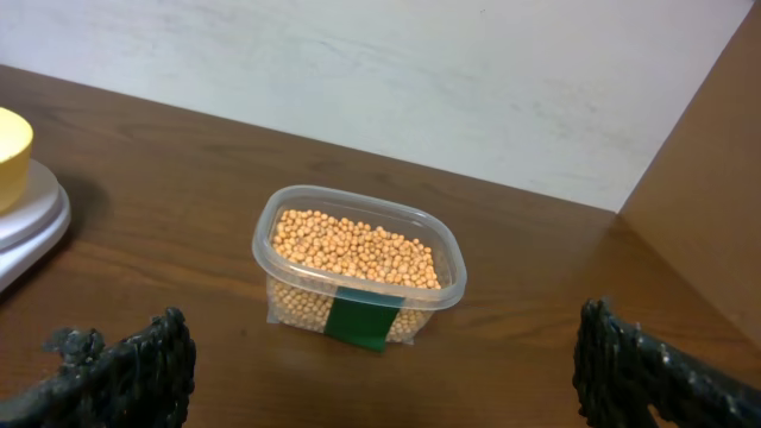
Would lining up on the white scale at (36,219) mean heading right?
no
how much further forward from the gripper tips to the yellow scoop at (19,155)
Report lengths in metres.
About 0.169 m along the axis.
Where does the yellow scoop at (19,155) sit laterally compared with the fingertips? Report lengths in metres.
0.234 m left to line up with the yellow scoop at (19,155).
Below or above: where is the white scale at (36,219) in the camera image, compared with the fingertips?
In the camera image, the white scale at (36,219) is above the fingertips.
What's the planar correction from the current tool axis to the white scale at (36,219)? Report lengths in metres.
To center the white scale at (36,219) on the tool axis, the gripper moves 0.234 m left and 0.042 m down.
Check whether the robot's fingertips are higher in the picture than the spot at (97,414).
Yes.
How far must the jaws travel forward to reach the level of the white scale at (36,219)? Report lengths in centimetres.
16.2 cm forward.
